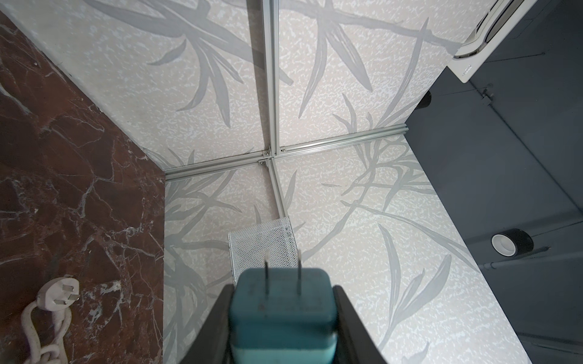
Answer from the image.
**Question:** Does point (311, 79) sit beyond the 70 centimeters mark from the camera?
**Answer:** nope

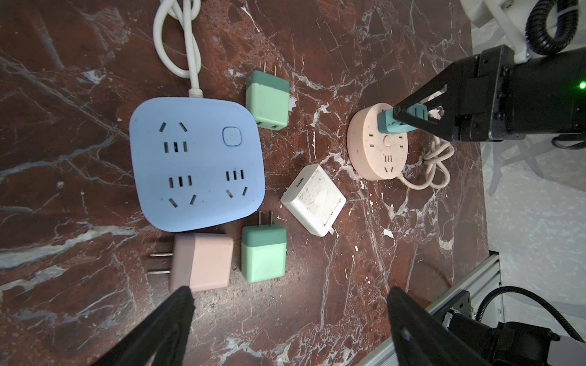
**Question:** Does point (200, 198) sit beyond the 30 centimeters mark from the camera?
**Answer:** nope

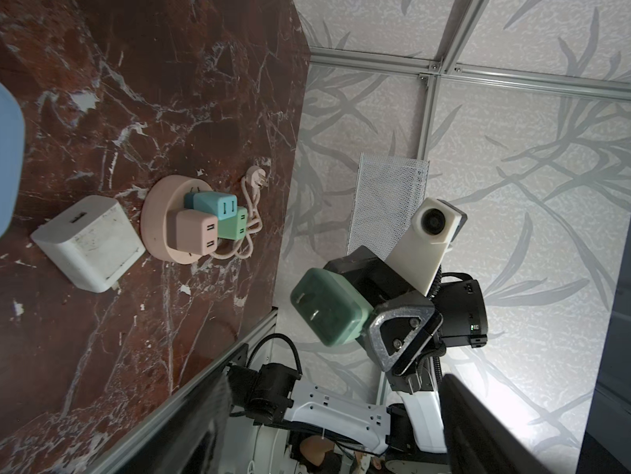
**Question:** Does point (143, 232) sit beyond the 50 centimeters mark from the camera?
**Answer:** nope

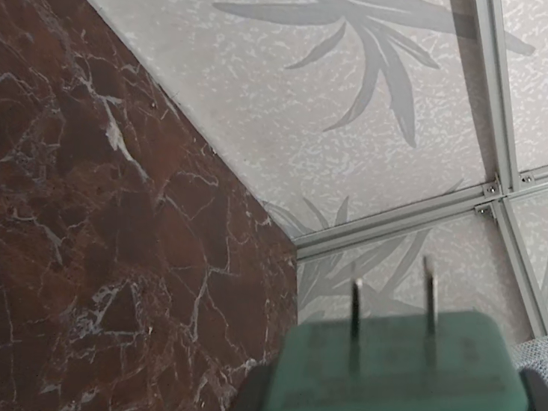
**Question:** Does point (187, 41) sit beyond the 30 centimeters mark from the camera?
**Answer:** yep

